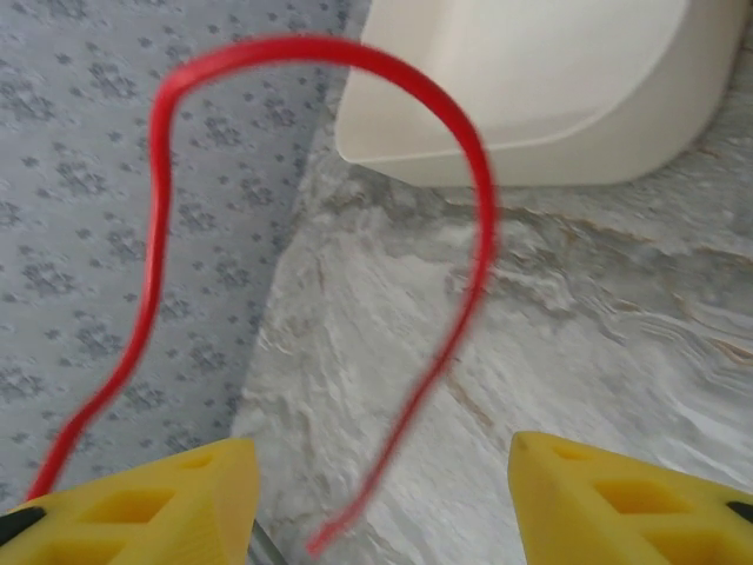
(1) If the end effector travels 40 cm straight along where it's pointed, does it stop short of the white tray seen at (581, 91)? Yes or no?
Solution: No
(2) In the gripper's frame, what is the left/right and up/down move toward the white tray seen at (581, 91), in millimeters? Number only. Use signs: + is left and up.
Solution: (-126, 59)
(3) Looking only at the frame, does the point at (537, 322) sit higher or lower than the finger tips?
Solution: Higher
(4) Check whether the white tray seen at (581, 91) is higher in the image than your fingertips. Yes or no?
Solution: Yes
